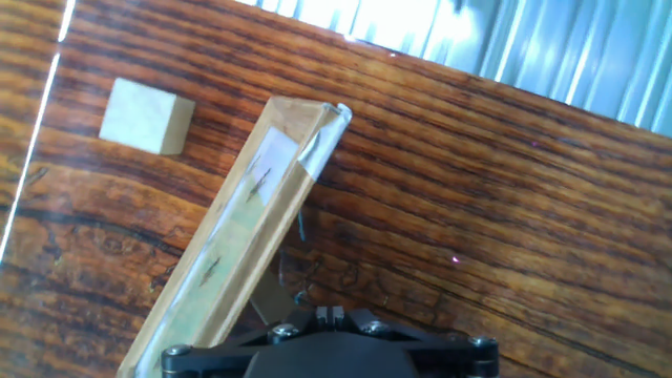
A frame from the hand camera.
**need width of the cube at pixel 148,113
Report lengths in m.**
The cube at pixel 148,113 measures 0.077 metres across.

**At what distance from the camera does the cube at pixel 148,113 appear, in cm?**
The depth of the cube at pixel 148,113 is 44.1 centimetres.

